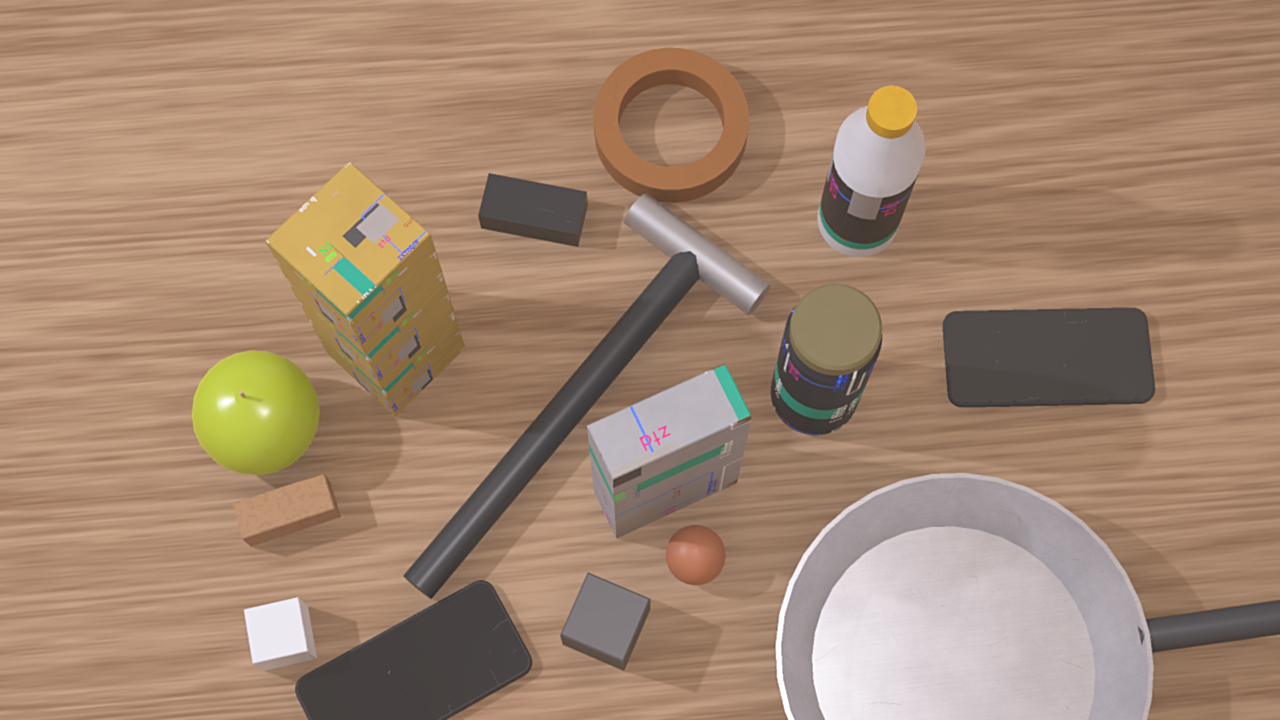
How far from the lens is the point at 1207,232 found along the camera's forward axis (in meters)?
1.27

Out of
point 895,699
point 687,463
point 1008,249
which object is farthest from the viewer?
point 1008,249

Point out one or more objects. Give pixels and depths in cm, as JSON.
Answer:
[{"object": "bottle", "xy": [872, 174], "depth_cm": 113.8}, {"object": "phone", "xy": [1048, 357], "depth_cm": 123.5}]

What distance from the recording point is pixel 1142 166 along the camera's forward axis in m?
1.29

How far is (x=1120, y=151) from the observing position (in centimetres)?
129.1

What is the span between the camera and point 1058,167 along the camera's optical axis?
128.7 cm

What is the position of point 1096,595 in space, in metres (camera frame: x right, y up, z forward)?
(0.300, -0.155, 1.173)

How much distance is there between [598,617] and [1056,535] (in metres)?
0.31

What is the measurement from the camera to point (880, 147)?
1120 millimetres

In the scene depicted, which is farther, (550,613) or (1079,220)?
(1079,220)

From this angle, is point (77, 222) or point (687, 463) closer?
point (687, 463)

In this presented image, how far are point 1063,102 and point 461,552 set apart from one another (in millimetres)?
544

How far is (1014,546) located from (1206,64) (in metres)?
0.40

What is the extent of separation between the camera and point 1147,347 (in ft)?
4.06

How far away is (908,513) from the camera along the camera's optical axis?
3.905ft

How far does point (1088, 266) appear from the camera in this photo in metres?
1.26

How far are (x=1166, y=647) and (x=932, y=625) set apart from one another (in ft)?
0.49

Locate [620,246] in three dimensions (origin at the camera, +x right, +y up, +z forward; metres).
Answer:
(-0.014, 0.081, 1.268)
